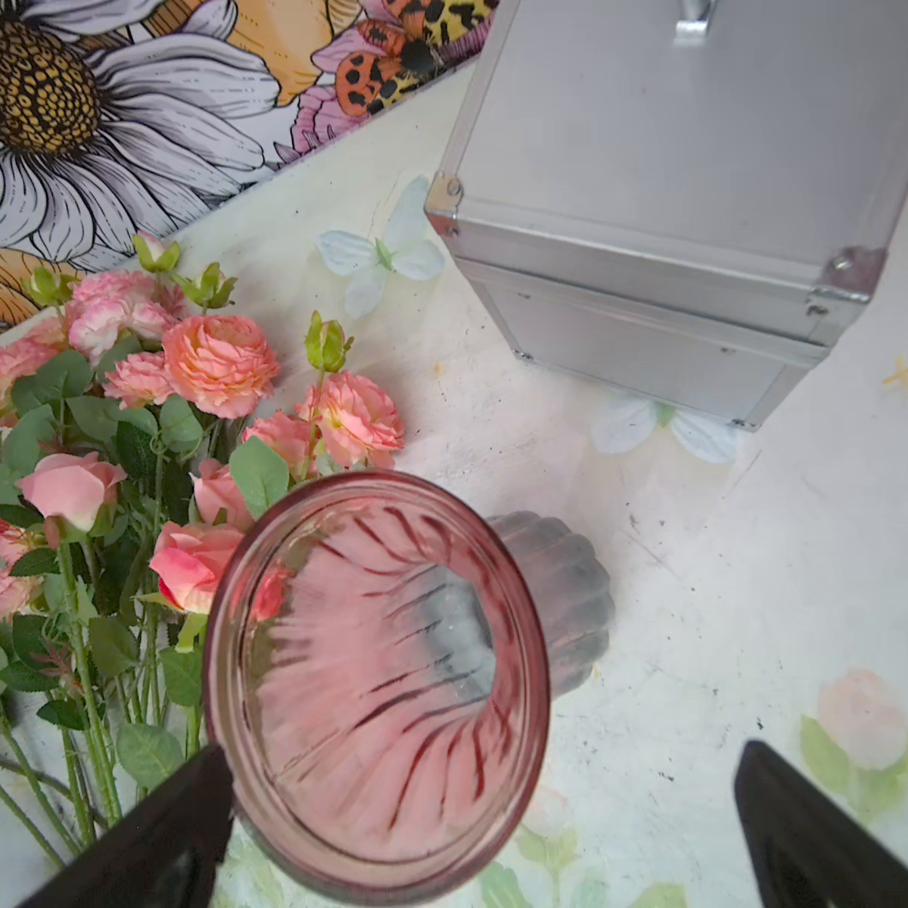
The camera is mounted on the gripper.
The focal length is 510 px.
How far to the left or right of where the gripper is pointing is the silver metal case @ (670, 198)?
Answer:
Probably 62 mm right.
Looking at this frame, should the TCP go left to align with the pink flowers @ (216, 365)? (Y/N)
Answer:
Y
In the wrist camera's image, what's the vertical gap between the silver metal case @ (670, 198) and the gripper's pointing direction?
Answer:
Just 89 mm up.
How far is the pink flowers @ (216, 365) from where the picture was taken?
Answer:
I'd say 343 mm.
